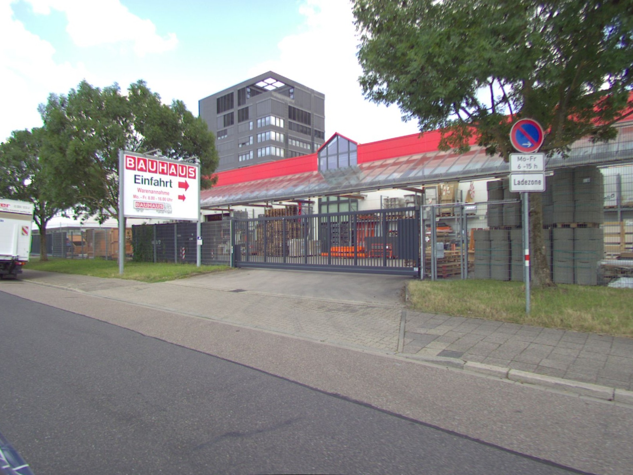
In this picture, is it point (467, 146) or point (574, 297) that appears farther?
point (467, 146)

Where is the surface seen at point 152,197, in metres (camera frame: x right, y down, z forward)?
(-7.91, -1.88, 18.71)

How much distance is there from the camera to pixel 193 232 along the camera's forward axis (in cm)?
2221

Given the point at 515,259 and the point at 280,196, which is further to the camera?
the point at 280,196

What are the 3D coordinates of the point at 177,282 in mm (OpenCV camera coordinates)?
(-5385, 1667, 15024)

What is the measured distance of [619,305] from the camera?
24.1ft

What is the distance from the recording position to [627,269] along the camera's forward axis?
33.8 ft

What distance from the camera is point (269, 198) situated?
106ft

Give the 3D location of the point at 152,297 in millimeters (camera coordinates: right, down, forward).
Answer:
(-4987, 1774, 11783)

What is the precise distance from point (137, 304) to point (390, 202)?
2164 centimetres

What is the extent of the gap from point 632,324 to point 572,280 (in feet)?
17.1

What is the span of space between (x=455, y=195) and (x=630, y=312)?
20629mm

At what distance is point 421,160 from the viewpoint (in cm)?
2941

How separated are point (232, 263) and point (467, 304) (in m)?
14.1

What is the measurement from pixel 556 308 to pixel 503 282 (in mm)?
3782

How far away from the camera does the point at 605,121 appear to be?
7.87 meters

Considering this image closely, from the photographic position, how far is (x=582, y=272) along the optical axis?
10.8 m

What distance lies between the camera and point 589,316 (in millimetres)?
6674

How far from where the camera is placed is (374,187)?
2571 centimetres

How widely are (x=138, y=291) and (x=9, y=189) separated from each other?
22.0 m

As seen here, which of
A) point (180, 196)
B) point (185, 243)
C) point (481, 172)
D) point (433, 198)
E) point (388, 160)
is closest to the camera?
point (180, 196)

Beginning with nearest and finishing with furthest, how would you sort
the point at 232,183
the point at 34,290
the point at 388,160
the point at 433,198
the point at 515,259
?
the point at 515,259 < the point at 34,290 < the point at 433,198 < the point at 388,160 < the point at 232,183

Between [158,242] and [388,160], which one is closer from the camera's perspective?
[158,242]
